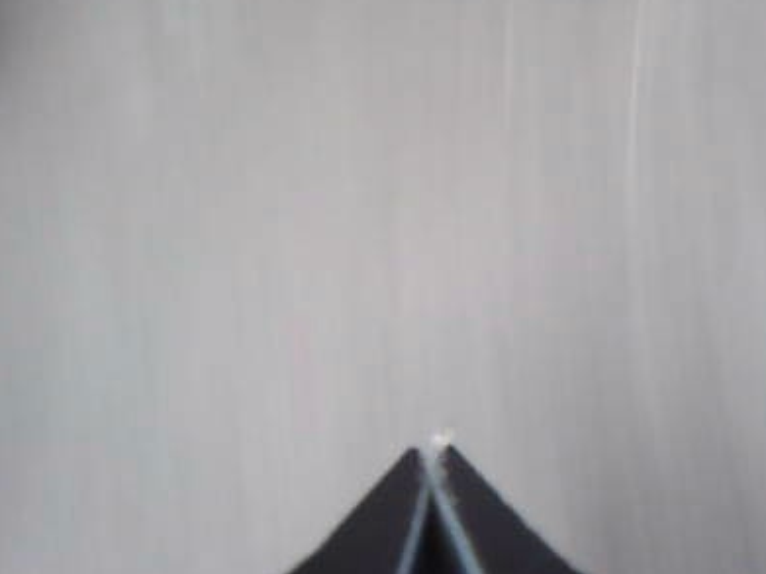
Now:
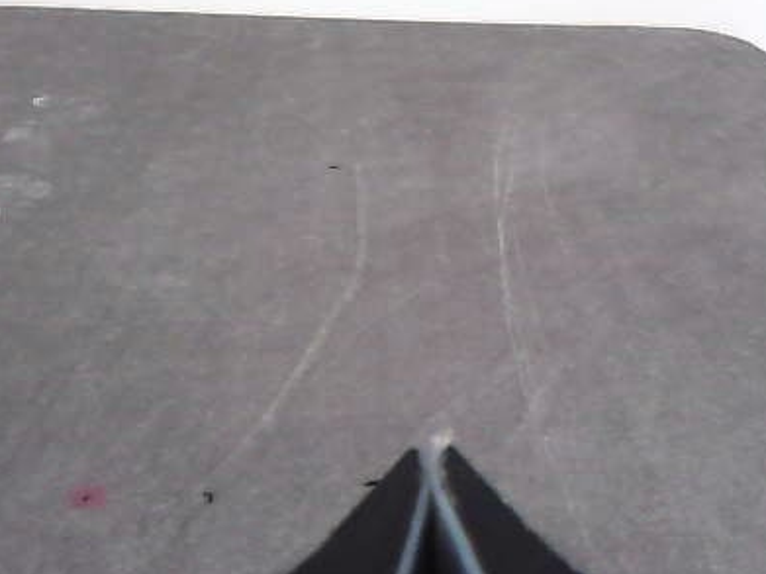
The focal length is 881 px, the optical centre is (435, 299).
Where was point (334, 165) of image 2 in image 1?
[492, 17]
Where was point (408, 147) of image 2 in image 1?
out of view
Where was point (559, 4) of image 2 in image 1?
out of view
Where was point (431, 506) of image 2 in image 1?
on the gripper
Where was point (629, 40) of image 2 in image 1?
out of view
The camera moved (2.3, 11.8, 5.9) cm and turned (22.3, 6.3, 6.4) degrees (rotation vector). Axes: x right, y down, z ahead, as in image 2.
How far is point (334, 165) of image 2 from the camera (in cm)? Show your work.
Match in image 1: (492, 17)
Lens distortion: small
Corrected for the turn = (492, 17) rotated by (-22.3, -6.3, -6.4) degrees = (382, 370)
Parallax in y = 370 − 165 = 205 px
Pixels from centre = 370 − 299 = 71 px
Depth = (focal length × move down − pixels from centre × move ahead) / parallax = (881 × 11.8 − 71 × 5.9) / 205 = (10395.8 − 418.9) / 205 = 9976.9 / 205 = 48.7 cm
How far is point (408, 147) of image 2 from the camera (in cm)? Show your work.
Match in image 1: out of view, so can't triangulate
Depth by eye ≈ 51.5 cm
